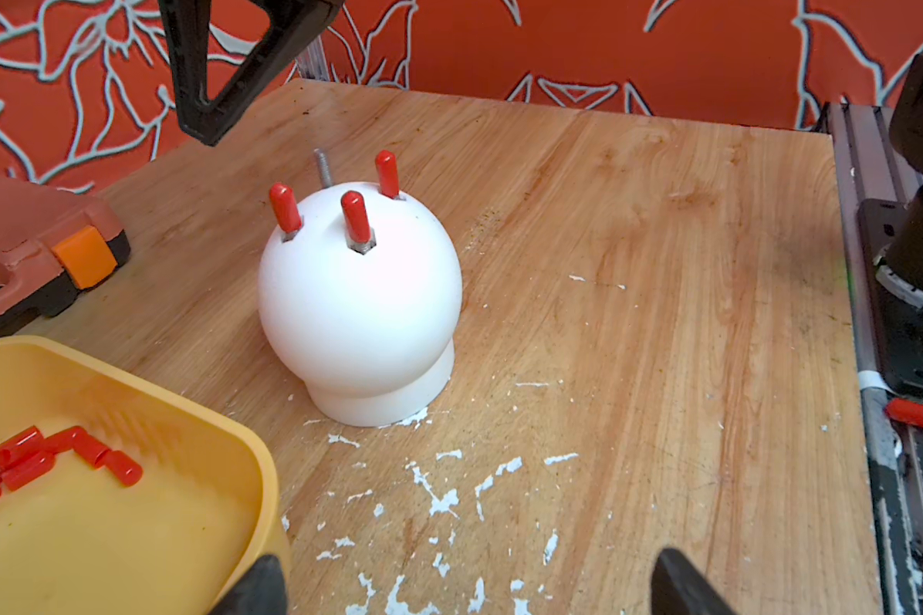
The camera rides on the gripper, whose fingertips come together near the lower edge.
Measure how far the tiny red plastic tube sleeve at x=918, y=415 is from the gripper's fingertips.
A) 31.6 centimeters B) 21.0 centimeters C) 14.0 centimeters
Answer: A)
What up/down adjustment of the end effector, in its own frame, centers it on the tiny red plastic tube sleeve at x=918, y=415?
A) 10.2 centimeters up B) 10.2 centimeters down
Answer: B)
